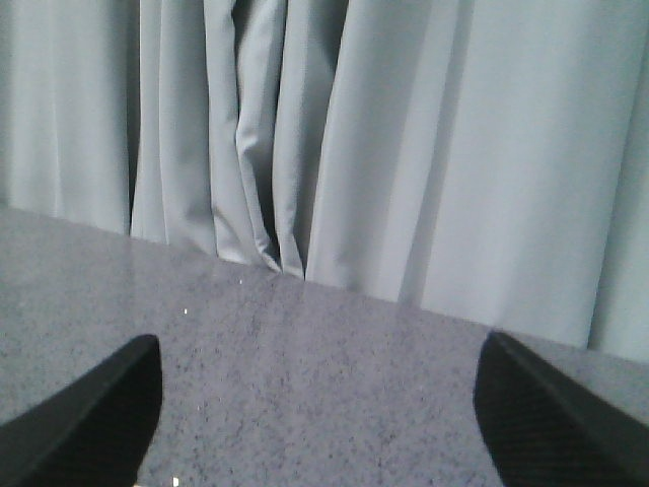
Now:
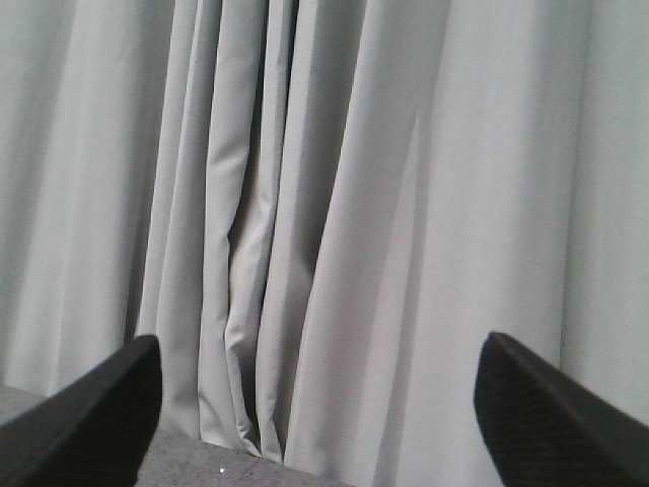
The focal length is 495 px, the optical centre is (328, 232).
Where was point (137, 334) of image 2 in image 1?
[140, 147]
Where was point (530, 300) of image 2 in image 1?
[600, 86]
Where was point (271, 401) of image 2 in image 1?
[290, 212]
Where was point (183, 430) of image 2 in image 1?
[198, 246]
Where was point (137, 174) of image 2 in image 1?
out of view
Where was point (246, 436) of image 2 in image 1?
[265, 251]
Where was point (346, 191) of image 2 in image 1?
out of view
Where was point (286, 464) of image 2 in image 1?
[308, 277]
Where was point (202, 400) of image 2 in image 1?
[216, 216]
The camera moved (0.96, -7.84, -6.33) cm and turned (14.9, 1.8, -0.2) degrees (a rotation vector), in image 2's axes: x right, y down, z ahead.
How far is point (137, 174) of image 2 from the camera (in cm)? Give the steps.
In image 1: out of view, so can't triangulate
Depth by eye ≈ 66.1 cm
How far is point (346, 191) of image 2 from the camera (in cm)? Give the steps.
In image 1: out of view, so can't triangulate
Depth by eye ≈ 55.5 cm
